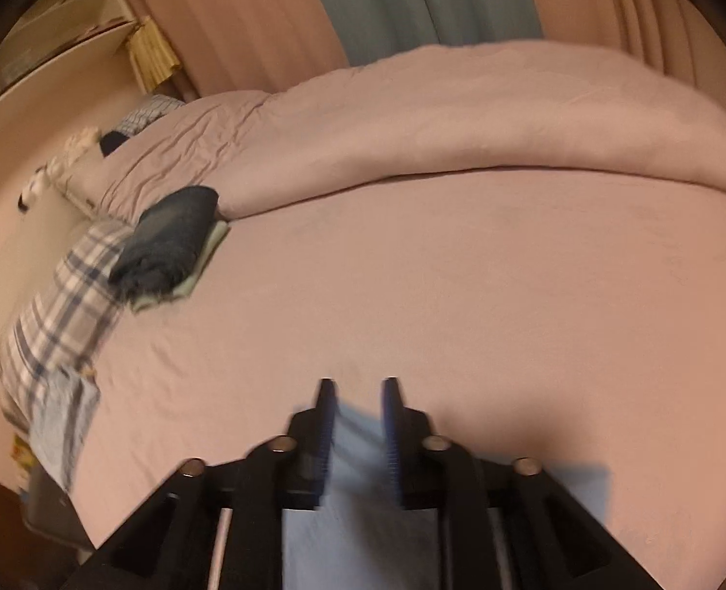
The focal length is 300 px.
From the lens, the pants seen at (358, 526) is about 15.7 centimetres away.
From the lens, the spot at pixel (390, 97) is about 47.8 centimetres away.
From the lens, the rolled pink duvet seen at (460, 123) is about 33.8 centimetres away.
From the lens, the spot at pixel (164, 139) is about 70.0 centimetres away.
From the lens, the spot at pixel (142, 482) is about 23.1 centimetres away.
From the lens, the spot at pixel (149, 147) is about 67.1 centimetres away.
